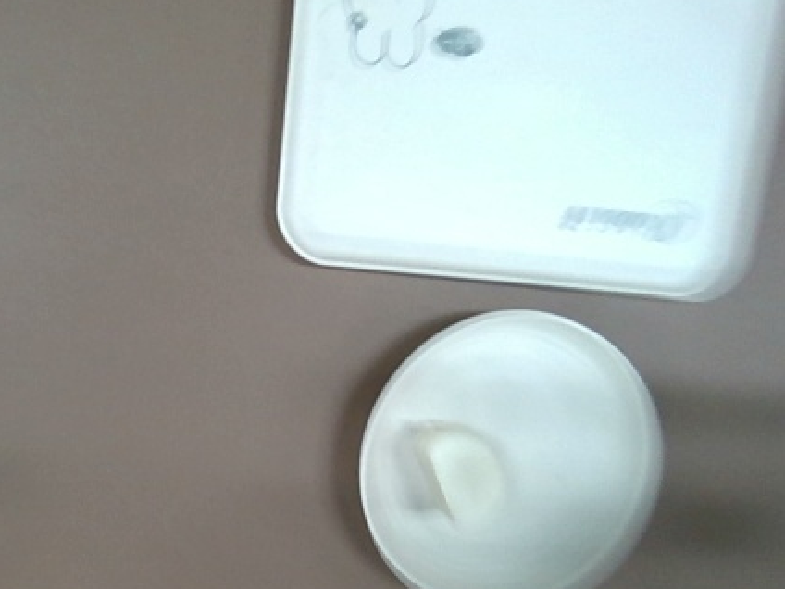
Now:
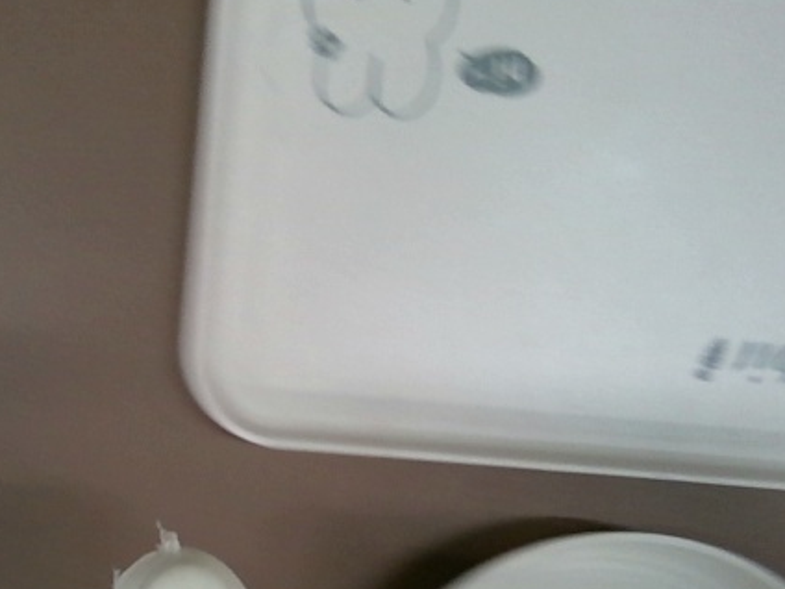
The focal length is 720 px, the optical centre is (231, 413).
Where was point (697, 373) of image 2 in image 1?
[567, 226]
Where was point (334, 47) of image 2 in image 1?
[363, 23]
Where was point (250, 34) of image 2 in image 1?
[315, 13]
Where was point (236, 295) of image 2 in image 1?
[304, 173]
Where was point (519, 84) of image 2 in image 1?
[471, 49]
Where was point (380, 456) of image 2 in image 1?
[385, 271]
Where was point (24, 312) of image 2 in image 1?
[177, 181]
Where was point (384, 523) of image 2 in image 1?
[386, 311]
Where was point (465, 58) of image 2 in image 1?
[438, 32]
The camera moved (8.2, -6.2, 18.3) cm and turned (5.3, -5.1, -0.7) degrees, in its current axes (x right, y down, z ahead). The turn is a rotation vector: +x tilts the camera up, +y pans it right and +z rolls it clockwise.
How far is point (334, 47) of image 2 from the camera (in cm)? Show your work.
In image 1: (363, 23)
Lens distortion: small
Without the rotation = (363, 23) rotated by (-5.3, 5.1, 0.7) degrees = (427, 100)
Parallax in x = 427 - 334 = 93 px
Pixels from centre = 427 - 231 = 196 px
Depth = (focal length * move right - pixels from centre * move ahead) / parallax = (720 * 8.2 - 196 * 18.3) / 93 = (5904 - 3586.8) / 93 = 2317.2 / 93 = 24.9 cm
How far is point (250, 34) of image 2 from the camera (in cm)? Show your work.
In image 1: (315, 13)
Lens distortion: small
Without the rotation = (315, 13) rotated by (-5.3, 5.1, 0.7) degrees = (380, 93)
Parallax in x = 380 - 250 = 130 px
Pixels from centre = 380 - 231 = 149 px
Depth = (focal length * move right - pixels from centre * move ahead) / parallax = (720 * 8.2 - 149 * 18.3) / 130 = (5904 - 2726.7) / 130 = 3177.3 / 130 = 24.4 cm
